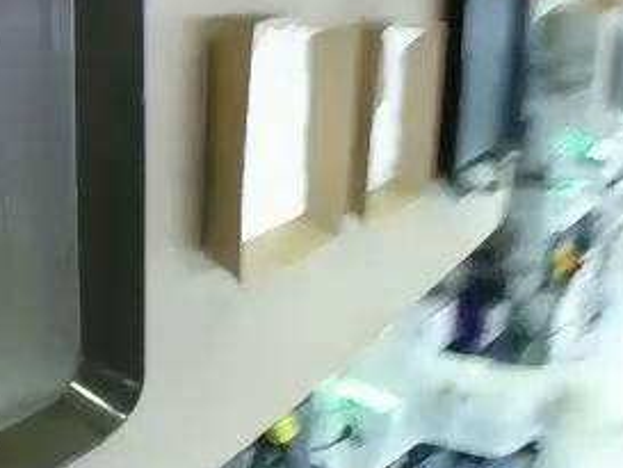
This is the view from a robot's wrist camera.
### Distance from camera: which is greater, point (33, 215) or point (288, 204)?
Point (288, 204).

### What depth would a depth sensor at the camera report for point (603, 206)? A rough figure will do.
269 centimetres.

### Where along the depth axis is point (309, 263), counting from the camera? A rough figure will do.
60 centimetres.

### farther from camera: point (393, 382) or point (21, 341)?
Point (393, 382).

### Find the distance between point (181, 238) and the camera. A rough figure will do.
45 centimetres.

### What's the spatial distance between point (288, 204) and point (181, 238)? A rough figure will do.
12 centimetres.

